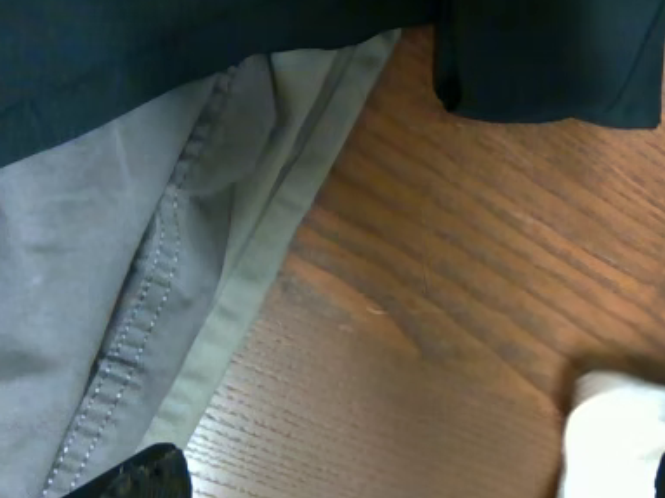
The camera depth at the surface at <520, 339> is 9.0 in.
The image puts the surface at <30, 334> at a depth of 7.1 in.
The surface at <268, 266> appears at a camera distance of 8.1 in.
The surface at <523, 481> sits 9.2 in from the camera.
